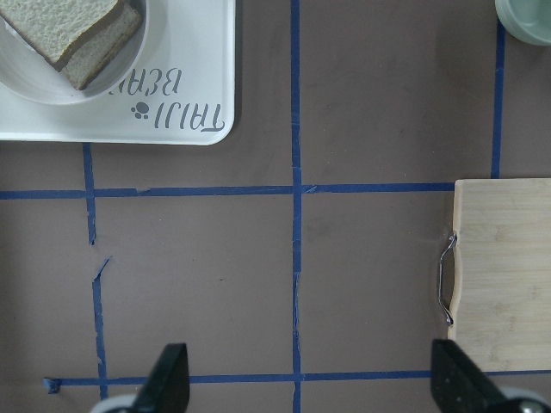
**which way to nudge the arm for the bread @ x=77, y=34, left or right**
left

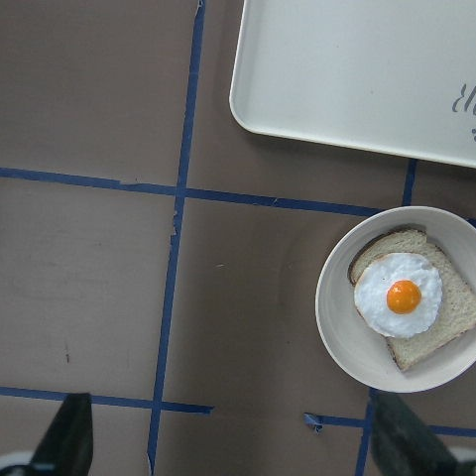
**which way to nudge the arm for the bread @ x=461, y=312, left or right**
right

